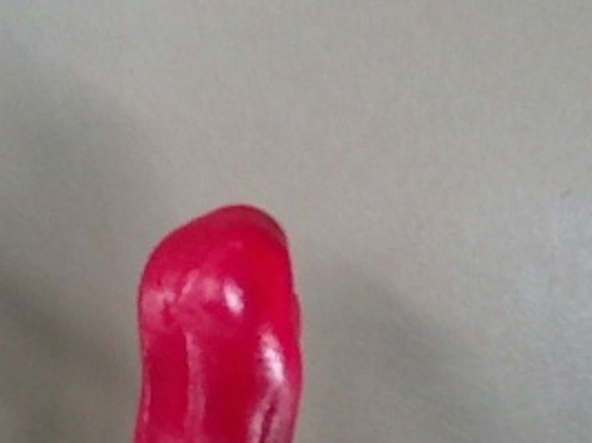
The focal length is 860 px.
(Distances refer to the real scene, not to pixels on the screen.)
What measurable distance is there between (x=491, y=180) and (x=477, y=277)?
0.026 metres

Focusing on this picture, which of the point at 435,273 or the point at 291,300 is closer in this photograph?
the point at 291,300

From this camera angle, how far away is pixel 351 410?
0.237 metres

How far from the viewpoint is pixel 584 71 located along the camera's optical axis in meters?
0.228

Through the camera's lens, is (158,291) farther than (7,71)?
No

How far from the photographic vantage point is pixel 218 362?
0.130 metres

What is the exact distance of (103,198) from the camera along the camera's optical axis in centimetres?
22.8

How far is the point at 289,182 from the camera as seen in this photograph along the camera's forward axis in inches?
9.03

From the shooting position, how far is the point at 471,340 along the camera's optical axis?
235 mm

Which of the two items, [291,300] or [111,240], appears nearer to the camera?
[291,300]

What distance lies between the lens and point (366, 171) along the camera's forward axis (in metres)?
0.230

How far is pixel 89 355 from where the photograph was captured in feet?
0.764

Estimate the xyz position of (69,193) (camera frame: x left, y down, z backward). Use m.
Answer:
(0.061, -0.007, -0.228)

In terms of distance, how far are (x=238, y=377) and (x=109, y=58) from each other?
0.122 m

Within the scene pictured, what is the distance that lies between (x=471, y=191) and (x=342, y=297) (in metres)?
0.044

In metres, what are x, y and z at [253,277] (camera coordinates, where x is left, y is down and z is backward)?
(0.007, 0.009, -0.131)

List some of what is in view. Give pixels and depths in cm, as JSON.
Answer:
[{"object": "chili", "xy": [218, 397], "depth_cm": 13.0}]

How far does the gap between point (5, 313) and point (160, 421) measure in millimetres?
114
